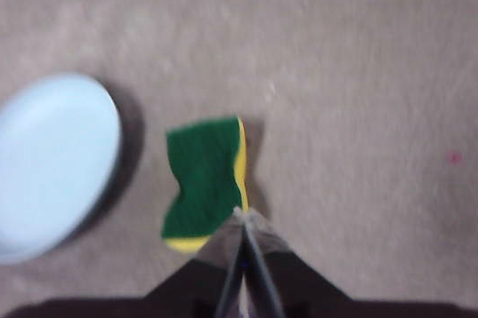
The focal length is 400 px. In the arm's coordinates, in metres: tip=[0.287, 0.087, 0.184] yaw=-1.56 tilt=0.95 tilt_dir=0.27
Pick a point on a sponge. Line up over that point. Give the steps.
Sponge: pixel (206, 149)
Where the gripper would land: (326, 305)
Offset right in the image ≈ -0.078 m
Offset up in the image ≈ 0.114 m
Image right, in the arm's axes = (cos(yaw), sin(yaw)) = (cos(-1.56), sin(-1.56)) = (0.011, -1.000)
Image up, in the arm's axes = (-sin(yaw), cos(yaw)) = (1.000, 0.011)
Move = offset right · image right + offset up · image up = -0.078 · (0.011, -1.000) + 0.114 · (1.000, 0.011) = (0.113, 0.079) m
Goal = tip + move = (0.287, 0.087) + (0.113, 0.079) = (0.400, 0.166) m
Length of the move = √(0.113² + 0.079²) = 0.138 m
Lined up to begin with (within 0.02 m)? 0.138 ≥ 0.02, so no
